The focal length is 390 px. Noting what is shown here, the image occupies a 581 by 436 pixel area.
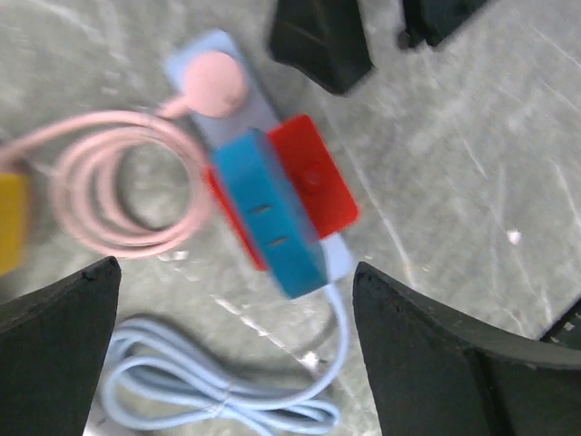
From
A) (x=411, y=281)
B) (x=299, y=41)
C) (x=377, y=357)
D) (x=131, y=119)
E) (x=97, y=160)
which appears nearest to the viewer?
(x=377, y=357)

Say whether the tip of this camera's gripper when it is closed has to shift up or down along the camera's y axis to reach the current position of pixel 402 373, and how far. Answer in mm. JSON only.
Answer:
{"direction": "down", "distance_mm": 21}

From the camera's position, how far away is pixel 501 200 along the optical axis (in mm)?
298

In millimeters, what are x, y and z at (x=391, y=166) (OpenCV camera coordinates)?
(70, -36, 284)

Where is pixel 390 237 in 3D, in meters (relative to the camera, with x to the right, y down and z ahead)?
(0.072, 0.014, 0.293)

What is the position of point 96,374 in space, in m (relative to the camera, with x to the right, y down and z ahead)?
(-0.063, 0.051, 0.120)

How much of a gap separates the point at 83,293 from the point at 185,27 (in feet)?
0.671

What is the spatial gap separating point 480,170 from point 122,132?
9.64 inches

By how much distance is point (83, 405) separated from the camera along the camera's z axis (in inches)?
4.38

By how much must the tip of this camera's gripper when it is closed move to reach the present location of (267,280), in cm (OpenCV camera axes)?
(0.3, 2.7, 13.8)

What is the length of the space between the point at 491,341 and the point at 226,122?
0.196 metres

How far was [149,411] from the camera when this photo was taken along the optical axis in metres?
0.291

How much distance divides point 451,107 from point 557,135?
0.081 meters

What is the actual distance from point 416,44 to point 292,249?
0.100m

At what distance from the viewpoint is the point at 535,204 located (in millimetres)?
302

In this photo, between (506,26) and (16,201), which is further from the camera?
(506,26)

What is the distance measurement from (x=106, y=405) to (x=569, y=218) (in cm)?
37.1

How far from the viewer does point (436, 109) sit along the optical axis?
0.281 metres

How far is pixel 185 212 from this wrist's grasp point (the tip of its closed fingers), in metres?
0.136

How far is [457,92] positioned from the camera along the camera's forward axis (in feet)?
0.923

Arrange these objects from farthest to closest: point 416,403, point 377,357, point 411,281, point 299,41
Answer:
point 411,281
point 299,41
point 377,357
point 416,403

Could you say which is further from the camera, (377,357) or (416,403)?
(377,357)

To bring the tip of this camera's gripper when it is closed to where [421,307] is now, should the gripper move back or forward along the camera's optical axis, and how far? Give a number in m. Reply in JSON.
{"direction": "back", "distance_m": 0.048}

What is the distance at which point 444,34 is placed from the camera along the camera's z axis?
165 millimetres

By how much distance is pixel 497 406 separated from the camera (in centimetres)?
6.4

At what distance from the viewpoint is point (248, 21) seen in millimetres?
256

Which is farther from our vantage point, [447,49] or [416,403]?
[447,49]
